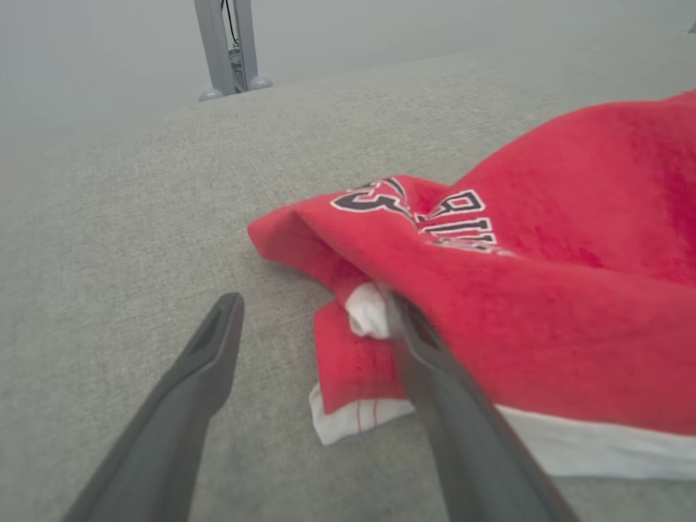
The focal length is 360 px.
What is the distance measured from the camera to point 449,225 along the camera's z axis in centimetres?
12.7

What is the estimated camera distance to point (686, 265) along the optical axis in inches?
4.62

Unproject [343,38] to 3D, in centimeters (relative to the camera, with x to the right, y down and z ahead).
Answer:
(-0.7, -33.1, 53.7)

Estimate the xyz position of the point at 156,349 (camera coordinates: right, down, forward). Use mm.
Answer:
(-69, 32, 121)

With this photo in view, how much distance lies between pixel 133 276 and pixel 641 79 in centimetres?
41.9

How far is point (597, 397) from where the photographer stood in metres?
0.091

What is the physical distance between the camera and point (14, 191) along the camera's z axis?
6.91 inches

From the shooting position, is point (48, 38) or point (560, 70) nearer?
point (560, 70)

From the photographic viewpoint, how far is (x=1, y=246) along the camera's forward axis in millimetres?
148

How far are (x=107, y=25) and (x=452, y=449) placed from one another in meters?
0.542

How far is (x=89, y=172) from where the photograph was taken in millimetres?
188

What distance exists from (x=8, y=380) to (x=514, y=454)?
0.155 meters

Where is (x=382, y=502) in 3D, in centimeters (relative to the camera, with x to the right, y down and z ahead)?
(1.0, 7.0, 9.9)

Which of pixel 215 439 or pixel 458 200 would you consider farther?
pixel 458 200

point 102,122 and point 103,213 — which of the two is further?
point 102,122

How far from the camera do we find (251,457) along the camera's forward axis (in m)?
0.103

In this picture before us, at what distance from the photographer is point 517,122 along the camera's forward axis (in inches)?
9.42

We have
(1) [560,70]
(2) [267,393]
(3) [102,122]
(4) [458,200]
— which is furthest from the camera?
(3) [102,122]

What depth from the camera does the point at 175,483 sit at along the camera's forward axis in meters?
0.058

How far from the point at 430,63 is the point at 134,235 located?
280 mm

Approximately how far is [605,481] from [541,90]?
0.889 ft

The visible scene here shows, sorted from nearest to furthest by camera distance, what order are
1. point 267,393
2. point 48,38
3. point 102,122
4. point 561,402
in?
point 561,402
point 267,393
point 48,38
point 102,122

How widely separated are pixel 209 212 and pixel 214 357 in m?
0.107
